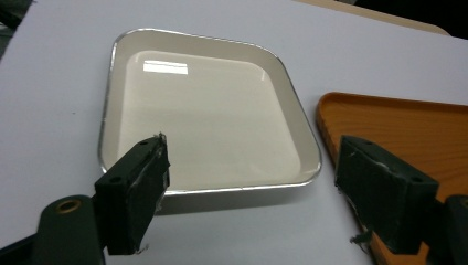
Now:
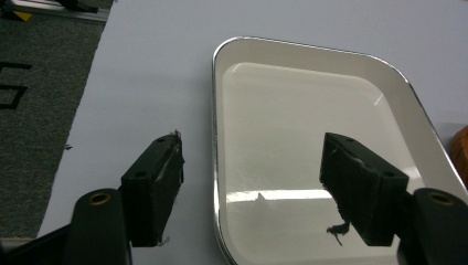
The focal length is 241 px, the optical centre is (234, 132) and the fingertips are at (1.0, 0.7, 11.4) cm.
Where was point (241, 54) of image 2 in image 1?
[141, 44]
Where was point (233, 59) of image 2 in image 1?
[134, 48]
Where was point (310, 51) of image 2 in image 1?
[204, 41]
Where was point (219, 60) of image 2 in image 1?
[118, 50]
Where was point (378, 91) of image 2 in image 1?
[264, 73]
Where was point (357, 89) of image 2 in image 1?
[248, 73]
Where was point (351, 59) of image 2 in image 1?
[240, 47]
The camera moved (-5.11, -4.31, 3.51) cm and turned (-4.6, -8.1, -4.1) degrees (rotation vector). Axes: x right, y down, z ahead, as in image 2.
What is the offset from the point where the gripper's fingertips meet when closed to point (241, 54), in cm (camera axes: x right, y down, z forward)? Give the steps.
Same point in image 1: (141, 44)
Lens distortion: small
Without the rotation = (141, 44) rotated by (4.6, 8.1, 4.1) degrees = (183, 20)
Shift in x = 183 - 241 = -58 px
Pixels from centre = 183 - 234 = -51 px
Depth = (focal length * move right - pixels from centre * move ahead) / shift = (241 * (-5.11) - (-51) * 3.51) / (-58) = (-1231.51 - (-179.01)) / (-58) = -1052.5 / (-58) = 18.1 cm
Right of the camera = (x - centre x) * depth / focal length = (241 - 234) * 18.1 / 241 = 0.5 cm
Down from the camera = (y - centre y) * depth / focal length = (54 - 132) * 18.1 / 241 = -5.9 cm
Offset = (right, down, depth) - fingertips = (0.5, -5.9, 18.1) - (1.0, 0.7, 11.4) = (-0.5, -6.6, 6.7) cm
Between the fingers? no
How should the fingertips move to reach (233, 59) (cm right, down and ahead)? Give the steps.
Same point in image 1: (134, 48)
Lens distortion: small
Without the rotation = (134, 48) rotated by (4.6, 8.1, 4.1) degrees = (176, 24)
Shift in x = 176 - 233 = -57 px
Pixels from centre = 176 - 234 = -58 px
Depth = (focal length * move right - pixels from centre * move ahead) / shift = (241 * (-5.11) - (-58) * 3.51) / (-57) = (-1231.51 - (-203.58)) / (-57) = -1027.93 / (-57) = 18.0 cm
Right of the camera = (x - centre x) * depth / focal length = (233 - 234) * 18.0 / 241 = -0.1 cm
Down from the camera = (y - centre y) * depth / focal length = (59 - 132) * 18.0 / 241 = -5.5 cm
Offset = (right, down, depth) - fingertips = (-0.1, -5.5, 18.0) - (1.0, 0.7, 11.4) = (-1.1, -6.2, 6.6) cm
Between the fingers? no
